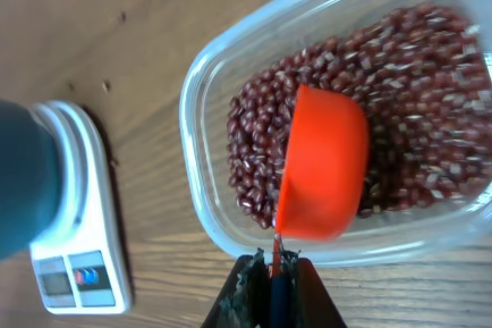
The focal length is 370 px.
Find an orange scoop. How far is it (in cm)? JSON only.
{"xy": [328, 148], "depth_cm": 12.9}
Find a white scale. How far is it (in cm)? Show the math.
Position in the image: (76, 251)
Edges: (49, 102), (88, 313)
Apparent size = √((88 - 49)² + (313 - 102)²) = 215 px
Actual size ≈ 21.6 cm
Depth = focal length · actual size / apparent size = 370 · 21.6 / 215 = 37.2 cm
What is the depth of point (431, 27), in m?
0.163
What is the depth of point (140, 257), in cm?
34.3
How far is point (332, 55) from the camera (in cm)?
19.3
